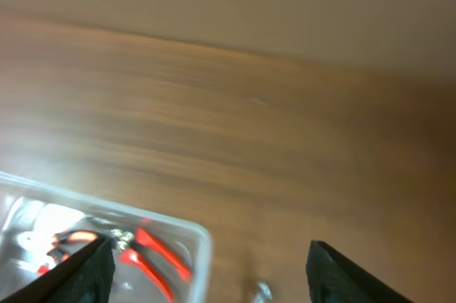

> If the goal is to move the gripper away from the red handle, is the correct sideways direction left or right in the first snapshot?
right
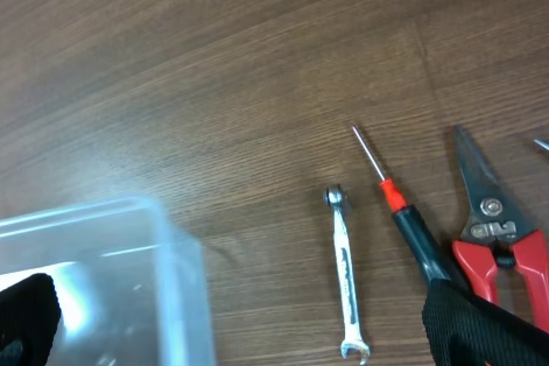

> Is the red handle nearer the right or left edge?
right
